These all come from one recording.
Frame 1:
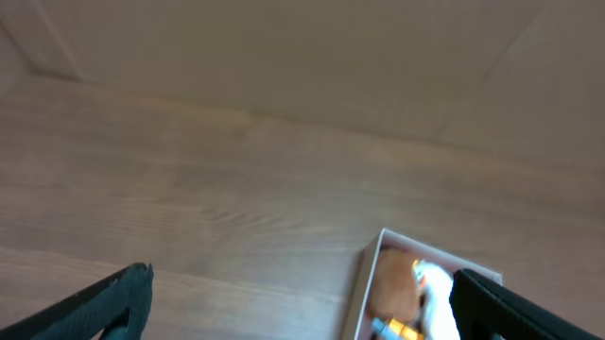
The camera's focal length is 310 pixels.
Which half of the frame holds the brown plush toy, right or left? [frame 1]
right
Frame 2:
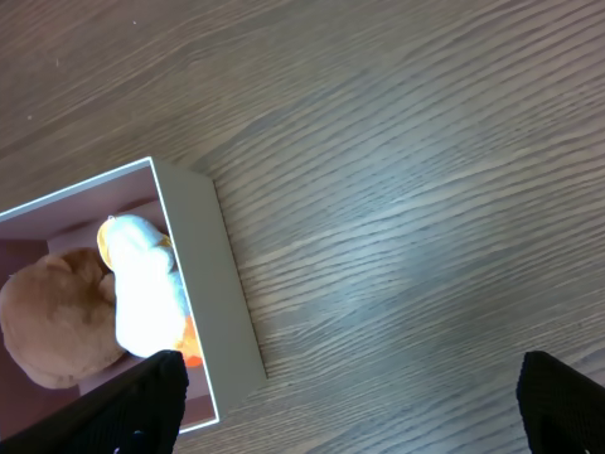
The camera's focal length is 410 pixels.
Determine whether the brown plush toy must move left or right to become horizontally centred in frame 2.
right
